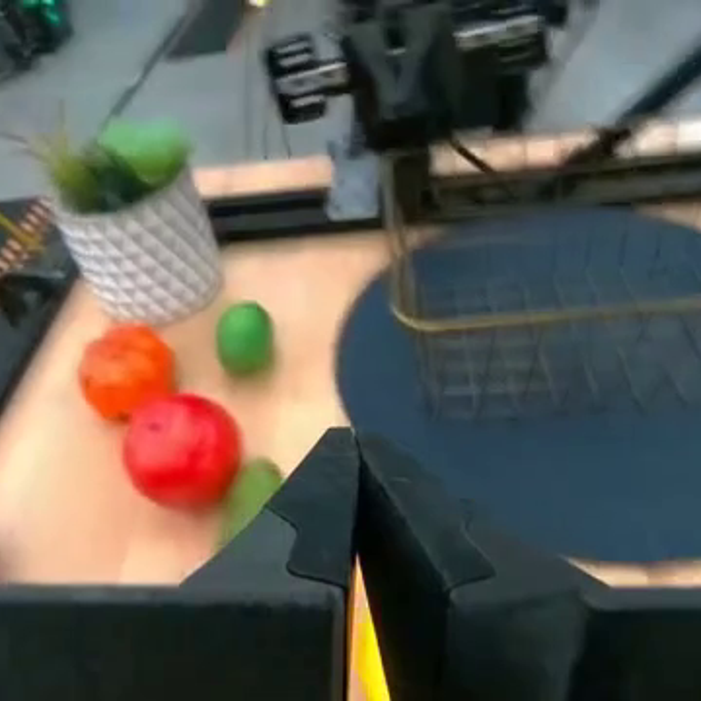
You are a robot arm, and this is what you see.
Prompt: From where this photo was taken, how far away is the lime at pixel (242, 332)?
Response: approx. 516 millimeters

Prompt: What side-to-side motion aligns the claw with the lime at pixel (242, 332)?
Response: left 53 millimeters

